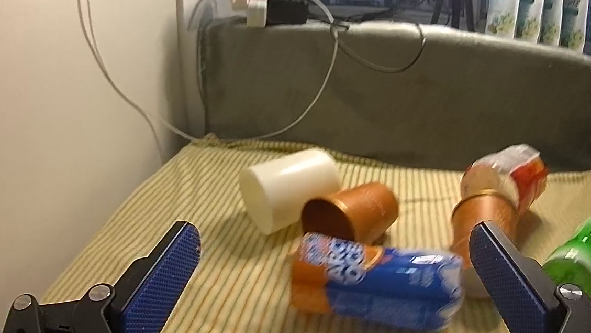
If your gaze crosses the photo side to side and lands on the white plastic cup later than the green bottle at [581, 262], which edge is it heading toward, right or left?
1: right 2: left
=> 2: left
Interpolating halfway from the green bottle at [581, 262] toward the white plastic cup, is the new point to the right or left of where you started?
1: right 2: left
=> 2: left
